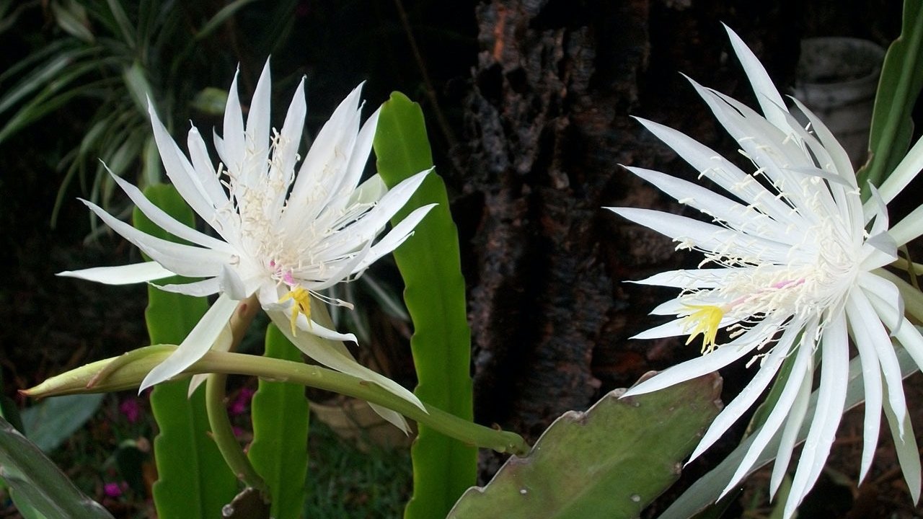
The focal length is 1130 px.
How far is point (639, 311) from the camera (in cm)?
58.0
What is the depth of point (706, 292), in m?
0.42
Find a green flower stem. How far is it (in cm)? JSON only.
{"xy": [284, 375], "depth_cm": 40.1}
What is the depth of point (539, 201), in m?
0.58
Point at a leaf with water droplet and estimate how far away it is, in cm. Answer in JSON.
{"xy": [602, 457], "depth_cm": 42.8}
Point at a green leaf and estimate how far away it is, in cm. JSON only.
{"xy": [170, 403], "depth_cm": 51.9}
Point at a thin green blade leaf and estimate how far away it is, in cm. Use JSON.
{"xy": [429, 311], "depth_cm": 49.5}
